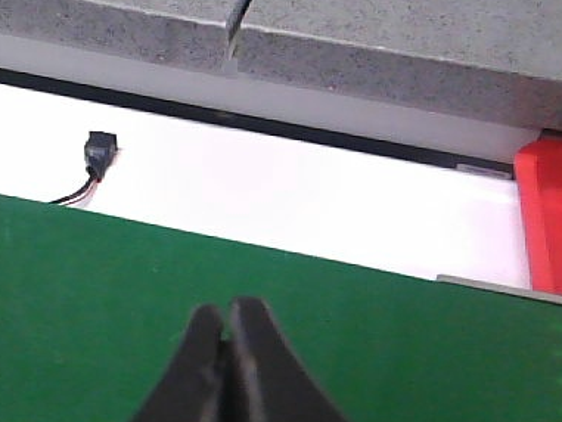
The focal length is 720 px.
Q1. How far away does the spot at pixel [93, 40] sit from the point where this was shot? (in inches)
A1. 20.1

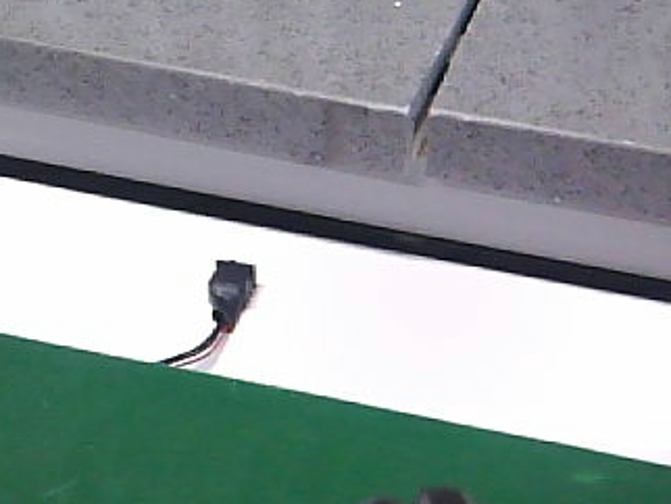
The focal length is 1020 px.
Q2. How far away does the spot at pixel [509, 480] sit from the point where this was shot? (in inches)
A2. 13.8

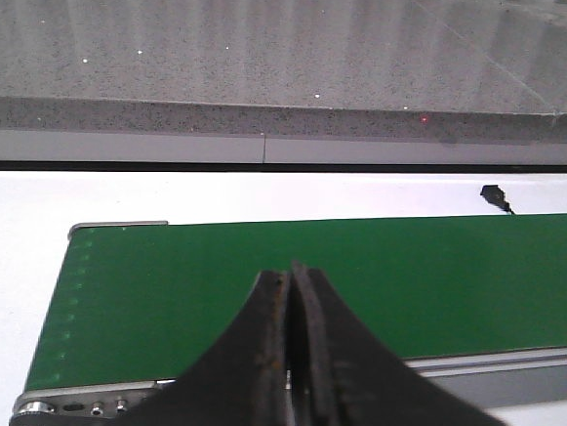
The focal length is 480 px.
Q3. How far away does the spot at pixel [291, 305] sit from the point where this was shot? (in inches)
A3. 4.5

